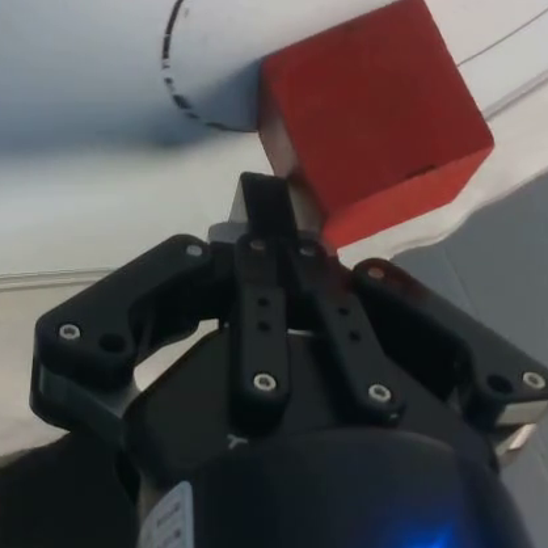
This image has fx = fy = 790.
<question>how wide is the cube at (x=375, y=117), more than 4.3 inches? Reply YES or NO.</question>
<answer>NO.</answer>
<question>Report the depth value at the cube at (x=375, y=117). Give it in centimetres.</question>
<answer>Depth: 21.3 centimetres.</answer>
